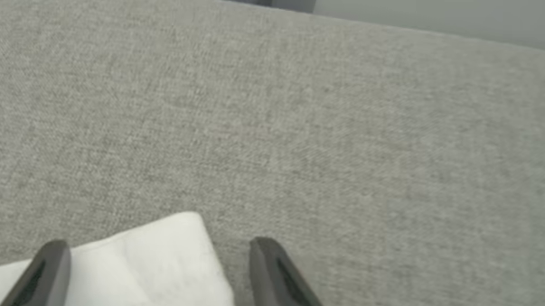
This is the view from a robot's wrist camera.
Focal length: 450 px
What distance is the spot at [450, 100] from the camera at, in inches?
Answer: Roughly 6 in from the viewpoint.
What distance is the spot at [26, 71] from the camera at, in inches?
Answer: Roughly 5 in from the viewpoint.
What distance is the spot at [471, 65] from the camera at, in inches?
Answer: Roughly 7 in from the viewpoint.
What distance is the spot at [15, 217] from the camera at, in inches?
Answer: Roughly 4 in from the viewpoint.
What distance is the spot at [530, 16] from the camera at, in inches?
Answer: Roughly 18 in from the viewpoint.
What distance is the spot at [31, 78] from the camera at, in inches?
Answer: Roughly 5 in from the viewpoint.
